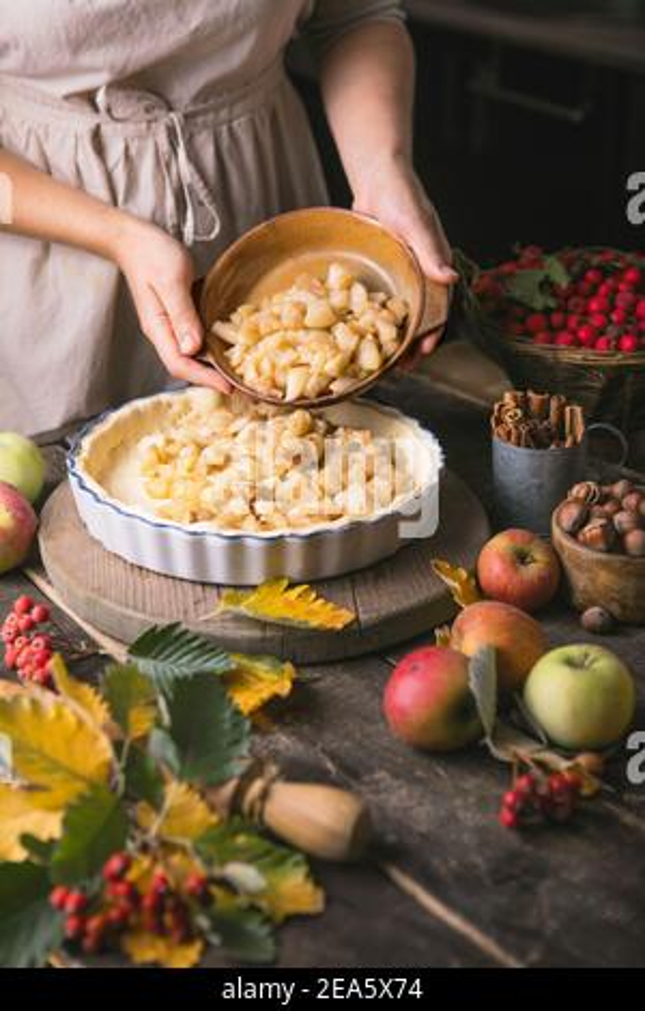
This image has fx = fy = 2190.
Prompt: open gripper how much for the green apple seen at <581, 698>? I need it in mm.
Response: Somewhere near 73 mm.

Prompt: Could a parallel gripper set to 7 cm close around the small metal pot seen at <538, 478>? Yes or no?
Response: no

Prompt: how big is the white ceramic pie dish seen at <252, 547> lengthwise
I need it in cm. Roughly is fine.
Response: Looks like 27 cm.

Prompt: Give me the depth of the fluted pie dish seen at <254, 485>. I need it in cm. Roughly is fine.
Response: Maybe 166 cm.

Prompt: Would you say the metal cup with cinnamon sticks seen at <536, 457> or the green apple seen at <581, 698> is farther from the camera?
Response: The metal cup with cinnamon sticks, I'd say.

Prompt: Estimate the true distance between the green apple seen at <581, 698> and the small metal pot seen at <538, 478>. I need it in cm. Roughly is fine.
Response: My estimate is 27 cm.

